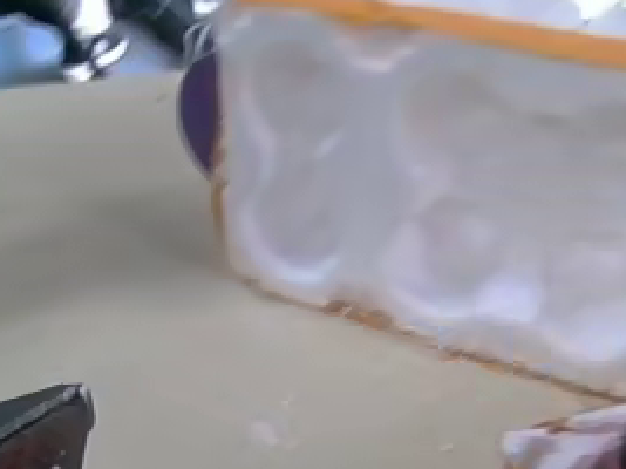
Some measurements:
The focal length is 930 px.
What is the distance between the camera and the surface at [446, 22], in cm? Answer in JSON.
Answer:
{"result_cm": 42.4}
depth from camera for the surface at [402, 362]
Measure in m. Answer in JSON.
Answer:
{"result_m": 0.515}
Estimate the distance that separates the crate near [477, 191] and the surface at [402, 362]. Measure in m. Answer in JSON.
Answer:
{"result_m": 0.110}
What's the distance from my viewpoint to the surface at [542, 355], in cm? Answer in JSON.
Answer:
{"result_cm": 48.2}
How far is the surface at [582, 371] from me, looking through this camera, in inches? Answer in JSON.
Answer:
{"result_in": 18.7}
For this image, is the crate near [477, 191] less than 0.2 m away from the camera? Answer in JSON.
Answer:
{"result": false}
